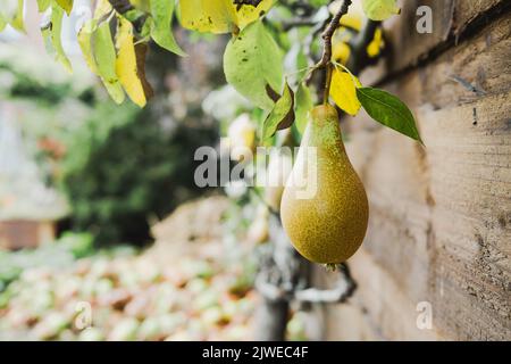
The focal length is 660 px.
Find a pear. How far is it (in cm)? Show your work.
Pixel: (324, 195)
Endpoints: (320, 106), (327, 263)
Apparent size = √((327 - 320)² + (263 - 106)²) = 157 px
True size ≈ 10.9 cm
Depth = focal length · true size / apparent size = 660 · 10.9 / 157 = 45.8 cm
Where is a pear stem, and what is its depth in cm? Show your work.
Pixel: (327, 83)
Endpoints: (325, 104), (329, 63)
Apparent size = √((329 - 325)² + (104 - 63)²) = 41 px
True size ≈ 2.9 cm
Depth = focal length · true size / apparent size = 660 · 2.9 / 41 = 46.7 cm
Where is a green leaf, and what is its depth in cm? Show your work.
Pixel: (254, 64)
Endpoints: (249, 25), (260, 107)
Apparent size = √((260 - 249)² + (107 - 25)²) = 83 px
True size ≈ 6.0 cm
Depth = focal length · true size / apparent size = 660 · 6.0 / 83 = 47.7 cm
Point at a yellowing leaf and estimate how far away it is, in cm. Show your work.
Pixel: (128, 64)
Endpoints: (119, 17), (136, 104)
Apparent size = √((136 - 119)² + (104 - 17)²) = 89 px
True size ≈ 6.7 cm
Depth = focal length · true size / apparent size = 660 · 6.7 / 89 = 49.7 cm
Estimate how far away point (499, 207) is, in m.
0.468
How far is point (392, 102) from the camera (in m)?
0.450
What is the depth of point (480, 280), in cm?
49.7
